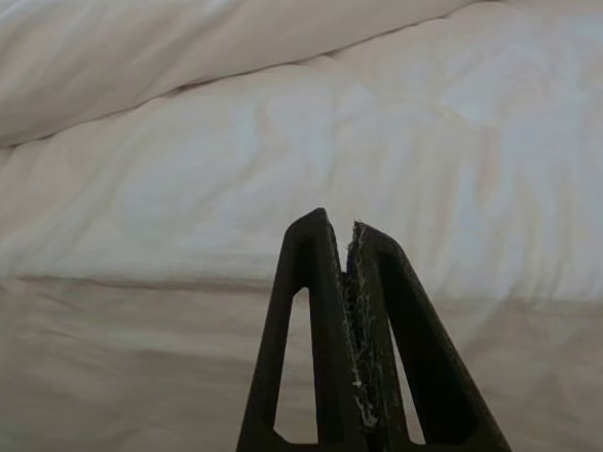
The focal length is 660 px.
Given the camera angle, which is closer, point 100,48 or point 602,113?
point 100,48

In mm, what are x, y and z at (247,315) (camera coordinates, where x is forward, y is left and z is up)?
(376, 31, -52)

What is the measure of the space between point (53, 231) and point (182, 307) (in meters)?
0.085

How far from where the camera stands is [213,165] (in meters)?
0.392

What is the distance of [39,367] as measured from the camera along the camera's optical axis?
0.402 meters

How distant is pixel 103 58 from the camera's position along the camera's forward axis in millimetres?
398

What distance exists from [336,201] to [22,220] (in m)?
0.180

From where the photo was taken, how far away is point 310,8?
46.3 cm

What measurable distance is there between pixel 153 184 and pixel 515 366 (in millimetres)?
233

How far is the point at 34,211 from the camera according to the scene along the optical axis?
0.382 meters

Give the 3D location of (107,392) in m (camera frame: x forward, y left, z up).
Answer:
(0.409, 0.122, -0.105)

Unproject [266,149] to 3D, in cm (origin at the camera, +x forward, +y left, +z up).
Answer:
(40.0, 2.1, 4.5)

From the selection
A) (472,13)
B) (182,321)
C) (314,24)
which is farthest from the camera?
(472,13)

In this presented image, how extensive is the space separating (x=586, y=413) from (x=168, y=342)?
252mm

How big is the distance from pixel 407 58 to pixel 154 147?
197 millimetres

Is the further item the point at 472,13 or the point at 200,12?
the point at 472,13

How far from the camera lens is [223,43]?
434 mm

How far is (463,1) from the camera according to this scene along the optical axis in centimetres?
54.2

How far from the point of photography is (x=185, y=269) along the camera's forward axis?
14.48 inches

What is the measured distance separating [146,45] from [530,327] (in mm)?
279

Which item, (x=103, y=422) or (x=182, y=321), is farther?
(x=103, y=422)

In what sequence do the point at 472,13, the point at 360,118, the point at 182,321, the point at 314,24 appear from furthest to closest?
1. the point at 472,13
2. the point at 314,24
3. the point at 360,118
4. the point at 182,321

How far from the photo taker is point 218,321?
378 millimetres
